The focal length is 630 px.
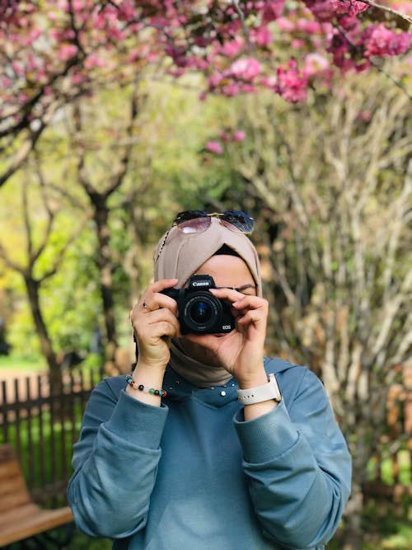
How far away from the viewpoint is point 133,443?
129 centimetres

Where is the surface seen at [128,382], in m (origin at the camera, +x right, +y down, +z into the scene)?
(-0.17, 0.23, 1.36)

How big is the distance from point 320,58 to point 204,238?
255 centimetres

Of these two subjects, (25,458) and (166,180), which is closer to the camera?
(25,458)

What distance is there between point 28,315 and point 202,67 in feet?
52.6

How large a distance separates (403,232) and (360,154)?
1.80 meters

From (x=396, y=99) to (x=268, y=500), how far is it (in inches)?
184

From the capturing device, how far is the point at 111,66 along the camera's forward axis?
256 inches

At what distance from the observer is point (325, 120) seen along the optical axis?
5.10 meters

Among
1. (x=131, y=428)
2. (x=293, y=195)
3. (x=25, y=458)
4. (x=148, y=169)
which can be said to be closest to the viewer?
(x=131, y=428)

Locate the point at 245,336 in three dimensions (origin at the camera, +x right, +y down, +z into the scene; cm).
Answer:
(9, 14, 137)

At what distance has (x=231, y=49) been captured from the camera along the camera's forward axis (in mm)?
5891

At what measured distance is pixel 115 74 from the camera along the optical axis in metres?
6.38

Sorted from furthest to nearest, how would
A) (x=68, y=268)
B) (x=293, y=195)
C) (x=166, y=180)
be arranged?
(x=68, y=268)
(x=166, y=180)
(x=293, y=195)

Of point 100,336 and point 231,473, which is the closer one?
point 231,473

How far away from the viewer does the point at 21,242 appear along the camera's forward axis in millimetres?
21109

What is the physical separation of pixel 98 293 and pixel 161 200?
3442 millimetres

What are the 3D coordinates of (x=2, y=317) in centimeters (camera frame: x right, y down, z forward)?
(-836, 172, 2567)

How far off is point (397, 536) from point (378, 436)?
1.31 meters

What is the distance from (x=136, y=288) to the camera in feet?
34.8

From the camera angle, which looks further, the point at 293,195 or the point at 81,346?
the point at 81,346

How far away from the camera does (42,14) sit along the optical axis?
6312mm

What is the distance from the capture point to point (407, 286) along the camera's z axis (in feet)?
14.4
